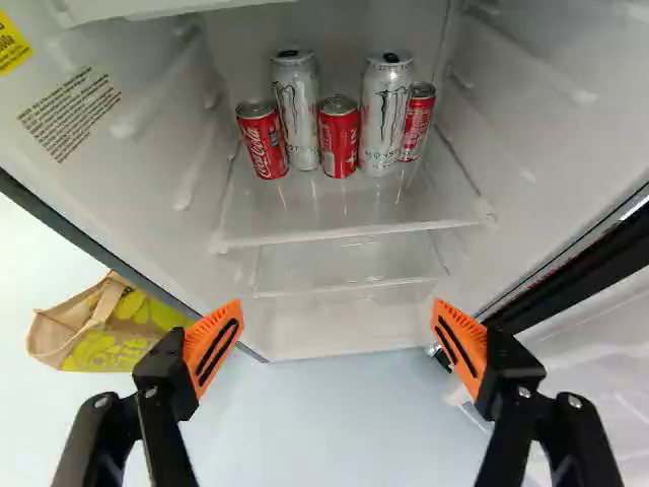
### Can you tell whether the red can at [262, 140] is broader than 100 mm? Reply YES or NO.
NO

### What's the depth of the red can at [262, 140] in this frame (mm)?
Somewhere near 342 mm.

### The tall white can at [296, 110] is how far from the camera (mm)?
Roughly 326 mm.

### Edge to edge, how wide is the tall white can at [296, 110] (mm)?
Best guess: 53 mm.

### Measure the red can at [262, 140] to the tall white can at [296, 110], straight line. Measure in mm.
It comes to 63 mm.

